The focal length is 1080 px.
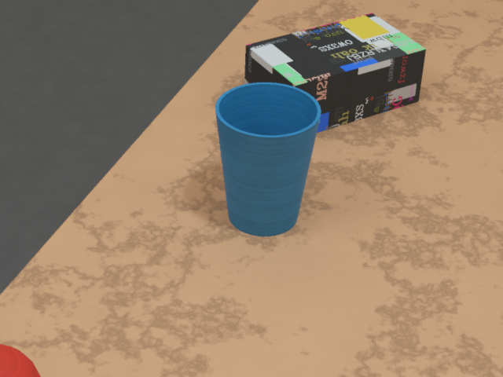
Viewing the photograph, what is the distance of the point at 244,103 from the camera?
0.947 metres

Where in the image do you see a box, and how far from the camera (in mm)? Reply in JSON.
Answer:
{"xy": [343, 67], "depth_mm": 1070}

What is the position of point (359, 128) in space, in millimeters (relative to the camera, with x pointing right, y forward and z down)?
(110, 1100, -61)

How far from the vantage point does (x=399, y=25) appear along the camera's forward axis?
1.293 metres

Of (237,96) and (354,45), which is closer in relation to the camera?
(237,96)

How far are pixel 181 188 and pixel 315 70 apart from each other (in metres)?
0.183

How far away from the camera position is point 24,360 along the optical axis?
737 mm

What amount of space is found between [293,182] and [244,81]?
0.790 ft

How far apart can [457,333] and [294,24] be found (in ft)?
1.776

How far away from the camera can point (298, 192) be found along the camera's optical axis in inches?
36.73

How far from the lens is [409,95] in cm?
113.4

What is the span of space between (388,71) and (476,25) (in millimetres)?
252

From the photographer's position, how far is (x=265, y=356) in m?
0.827

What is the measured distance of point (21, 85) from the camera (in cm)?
265.2

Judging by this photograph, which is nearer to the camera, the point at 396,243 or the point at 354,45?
the point at 396,243

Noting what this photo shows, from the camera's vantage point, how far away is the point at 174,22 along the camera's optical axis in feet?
9.694

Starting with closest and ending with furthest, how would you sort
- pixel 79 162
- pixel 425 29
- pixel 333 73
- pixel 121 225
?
pixel 121 225, pixel 333 73, pixel 425 29, pixel 79 162

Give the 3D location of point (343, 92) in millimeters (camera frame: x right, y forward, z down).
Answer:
(91, 1079, -96)
